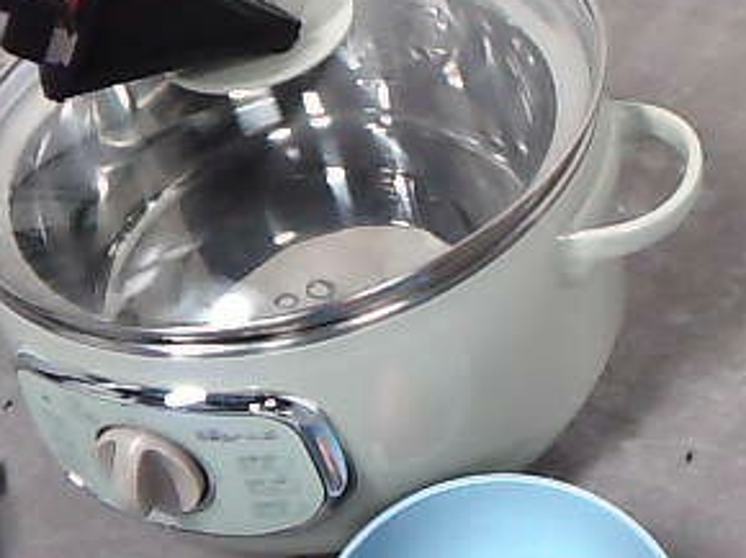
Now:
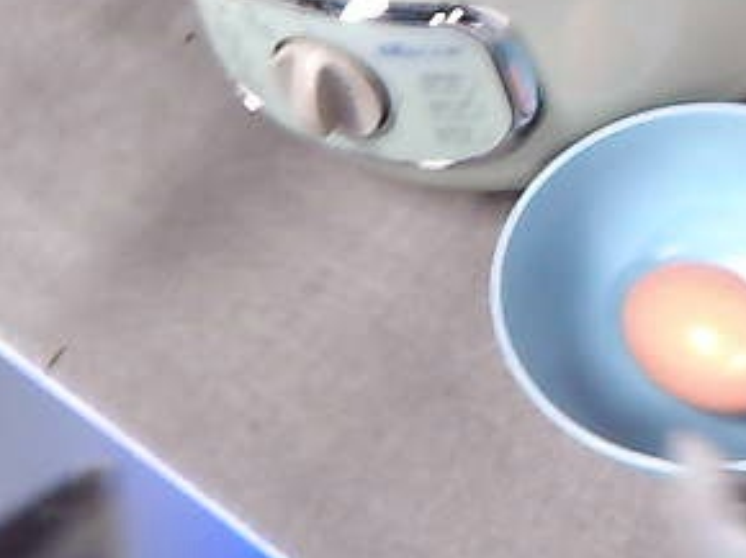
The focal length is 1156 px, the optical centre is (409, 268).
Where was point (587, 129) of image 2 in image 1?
[394, 498]
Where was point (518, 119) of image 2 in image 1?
[329, 493]
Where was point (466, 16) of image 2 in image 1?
[279, 405]
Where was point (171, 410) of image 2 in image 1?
out of view
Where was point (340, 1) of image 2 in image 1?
[160, 392]
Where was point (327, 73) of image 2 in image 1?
[148, 457]
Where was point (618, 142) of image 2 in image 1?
[422, 510]
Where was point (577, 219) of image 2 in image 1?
out of view
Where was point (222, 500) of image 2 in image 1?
out of view
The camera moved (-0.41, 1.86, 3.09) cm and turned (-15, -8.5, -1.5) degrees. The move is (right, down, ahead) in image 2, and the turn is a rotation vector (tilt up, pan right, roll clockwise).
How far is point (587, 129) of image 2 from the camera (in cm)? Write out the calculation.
Match in image 1: (394, 498)
Lens distortion: small
With the camera's turn undone = (394, 498) rotated by (15, 8.5, 1.5) degrees = (564, 194)
Disparity in y = 194 − 129 = 65 px
Pixels from centre = 194 − 268 = -74 px
Depth = (focal length × move down − pixels from centre × move ahead) ÷ disparity = (1156 × 1.86 − (-74) × 3.09) ÷ 65 = (2150.16 − (-228.66)) ÷ 65 = 2378.82 ÷ 65 = 36.6 cm
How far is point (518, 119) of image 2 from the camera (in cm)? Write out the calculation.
Match in image 1: (329, 493)
Lens distortion: small
With the camera's turn undone = (329, 493) rotated by (15, 8.5, 1.5) degrees = (500, 187)
Disparity in y = 187 − 119 = 68 px
Pixels from centre = 187 − 268 = -81 px
Depth = (focal length × move down − pixels from centre × move ahead) ÷ disparity = (1156 × 1.86 − (-81) × 3.09) ÷ 68 = (2150.16 − (-250.29)) ÷ 68 = 2400.45 ÷ 68 = 35.3 cm
